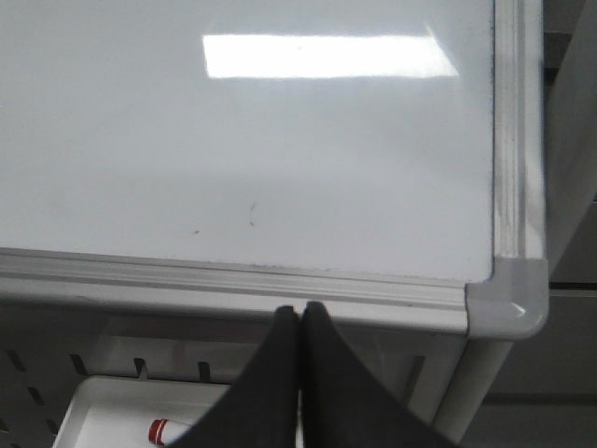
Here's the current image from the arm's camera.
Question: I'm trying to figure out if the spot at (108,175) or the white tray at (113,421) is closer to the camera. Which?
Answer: spot at (108,175)

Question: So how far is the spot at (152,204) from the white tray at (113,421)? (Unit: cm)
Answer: 18.2

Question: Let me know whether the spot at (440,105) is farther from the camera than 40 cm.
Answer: nope

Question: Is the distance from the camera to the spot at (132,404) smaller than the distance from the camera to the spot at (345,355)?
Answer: nope

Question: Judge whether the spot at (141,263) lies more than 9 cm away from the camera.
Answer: yep

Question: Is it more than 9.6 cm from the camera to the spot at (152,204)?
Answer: yep

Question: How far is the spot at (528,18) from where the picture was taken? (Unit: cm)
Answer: 19.8

